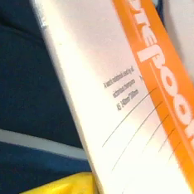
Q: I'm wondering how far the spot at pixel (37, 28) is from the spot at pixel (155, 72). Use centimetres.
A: That's roughly 19.9cm.
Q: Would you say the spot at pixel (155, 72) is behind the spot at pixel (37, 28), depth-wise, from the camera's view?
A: no
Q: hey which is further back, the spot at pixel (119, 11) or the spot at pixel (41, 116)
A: The spot at pixel (41, 116), by depth.
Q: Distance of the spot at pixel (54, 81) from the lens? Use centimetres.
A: About 33.1cm.
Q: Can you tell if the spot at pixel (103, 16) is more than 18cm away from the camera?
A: no
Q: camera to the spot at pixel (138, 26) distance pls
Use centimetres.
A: Estimated at 17.0cm.
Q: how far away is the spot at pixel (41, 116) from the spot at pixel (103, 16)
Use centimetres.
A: ~18.5cm
